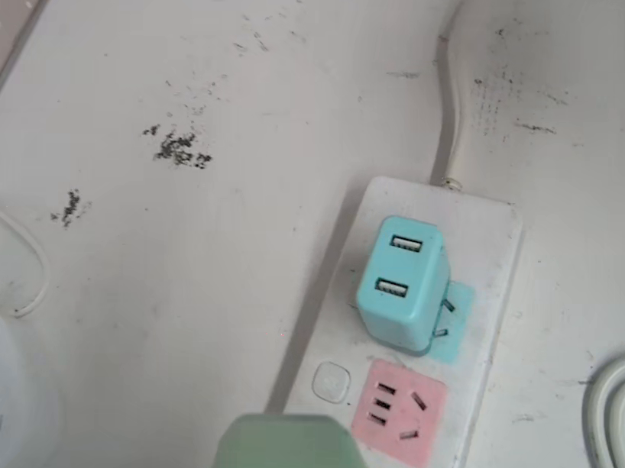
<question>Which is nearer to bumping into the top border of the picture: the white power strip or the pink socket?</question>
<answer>the white power strip</answer>
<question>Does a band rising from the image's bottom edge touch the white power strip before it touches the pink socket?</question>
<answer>no</answer>
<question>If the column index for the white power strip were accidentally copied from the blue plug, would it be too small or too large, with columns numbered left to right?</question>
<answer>too small</answer>
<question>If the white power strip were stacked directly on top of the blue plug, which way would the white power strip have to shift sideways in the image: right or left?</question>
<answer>left</answer>
